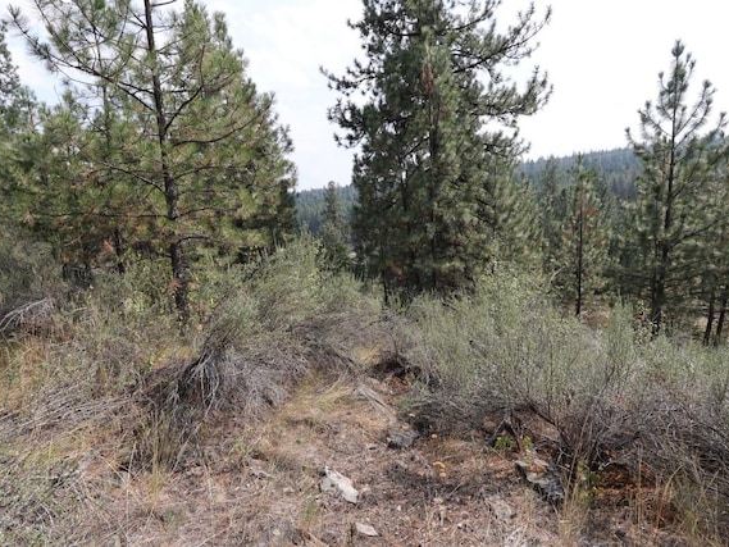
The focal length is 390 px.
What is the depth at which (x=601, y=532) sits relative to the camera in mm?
2228

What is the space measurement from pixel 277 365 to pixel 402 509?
183cm

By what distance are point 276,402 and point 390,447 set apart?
3.63 ft

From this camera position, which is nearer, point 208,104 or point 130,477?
point 130,477

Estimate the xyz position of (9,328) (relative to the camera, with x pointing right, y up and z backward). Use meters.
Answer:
(-3.84, -0.60, -4.35)

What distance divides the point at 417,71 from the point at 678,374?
24.7ft

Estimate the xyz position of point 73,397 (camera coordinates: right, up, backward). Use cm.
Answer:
(-191, -82, -263)

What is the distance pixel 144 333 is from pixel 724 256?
14078mm

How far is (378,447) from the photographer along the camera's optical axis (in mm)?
3361

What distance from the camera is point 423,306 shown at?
243 inches

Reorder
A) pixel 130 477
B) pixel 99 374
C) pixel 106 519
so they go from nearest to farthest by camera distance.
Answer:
pixel 106 519
pixel 130 477
pixel 99 374

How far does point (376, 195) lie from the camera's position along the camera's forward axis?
953cm

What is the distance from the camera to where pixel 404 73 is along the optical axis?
8.55 meters

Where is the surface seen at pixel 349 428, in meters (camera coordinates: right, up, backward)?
(-0.14, -1.43, -3.59)

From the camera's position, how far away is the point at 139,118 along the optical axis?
4422 mm

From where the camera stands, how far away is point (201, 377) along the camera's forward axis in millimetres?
3161

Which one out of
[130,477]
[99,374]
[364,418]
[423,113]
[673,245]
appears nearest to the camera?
[130,477]

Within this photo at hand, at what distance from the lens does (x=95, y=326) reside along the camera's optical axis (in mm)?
3478

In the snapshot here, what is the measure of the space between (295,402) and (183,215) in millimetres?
2631

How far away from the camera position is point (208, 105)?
175 inches

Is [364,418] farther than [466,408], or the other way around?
[364,418]

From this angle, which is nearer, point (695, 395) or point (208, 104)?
point (695, 395)

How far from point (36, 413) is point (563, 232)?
15536mm
